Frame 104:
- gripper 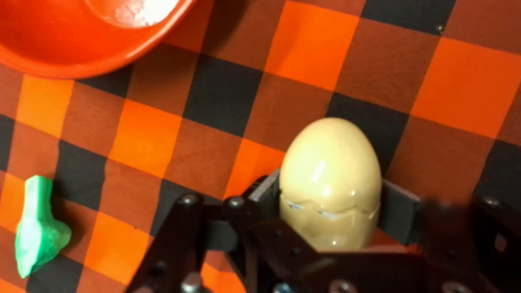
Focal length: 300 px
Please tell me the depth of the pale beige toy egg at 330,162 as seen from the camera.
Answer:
~13.4 cm
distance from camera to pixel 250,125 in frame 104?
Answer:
~18.5 cm
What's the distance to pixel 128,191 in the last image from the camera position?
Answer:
~20.6 cm
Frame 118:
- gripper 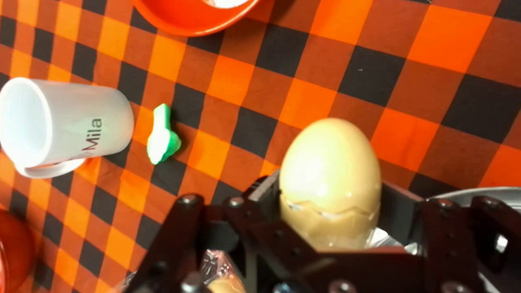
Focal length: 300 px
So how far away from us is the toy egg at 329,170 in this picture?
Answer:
~13.2 cm
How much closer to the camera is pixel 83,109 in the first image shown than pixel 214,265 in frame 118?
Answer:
9.1 cm
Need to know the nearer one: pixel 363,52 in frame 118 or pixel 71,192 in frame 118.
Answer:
pixel 363,52 in frame 118
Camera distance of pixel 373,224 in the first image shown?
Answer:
~13.8 cm
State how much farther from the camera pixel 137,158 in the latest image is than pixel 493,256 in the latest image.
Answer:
~24.5 cm
